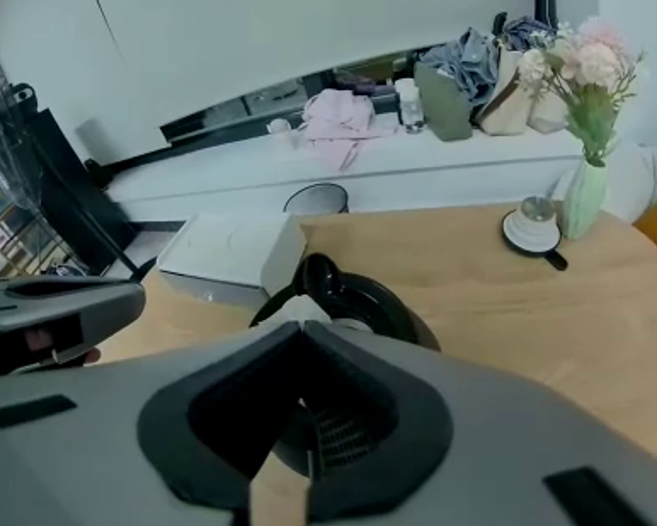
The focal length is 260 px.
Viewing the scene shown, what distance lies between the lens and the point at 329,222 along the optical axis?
18.93 inches

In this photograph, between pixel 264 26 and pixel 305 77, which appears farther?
pixel 305 77

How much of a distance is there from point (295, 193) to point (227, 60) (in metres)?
0.549

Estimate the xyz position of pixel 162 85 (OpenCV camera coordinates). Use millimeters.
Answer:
(-680, -696, 756)

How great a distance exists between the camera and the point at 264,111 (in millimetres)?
1034

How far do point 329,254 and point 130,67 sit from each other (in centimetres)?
115.7

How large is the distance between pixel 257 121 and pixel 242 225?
89.6 centimetres

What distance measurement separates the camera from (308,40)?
610mm

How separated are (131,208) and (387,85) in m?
1.507

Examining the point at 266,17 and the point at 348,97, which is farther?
the point at 348,97

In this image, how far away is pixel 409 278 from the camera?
377 millimetres

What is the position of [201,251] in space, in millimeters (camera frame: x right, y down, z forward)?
(-214, -15, 406)

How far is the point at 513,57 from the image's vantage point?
434 millimetres

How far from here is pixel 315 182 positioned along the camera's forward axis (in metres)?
0.850

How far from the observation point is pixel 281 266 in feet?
1.278

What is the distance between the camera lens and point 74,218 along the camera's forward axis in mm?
1170

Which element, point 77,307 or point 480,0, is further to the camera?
point 480,0
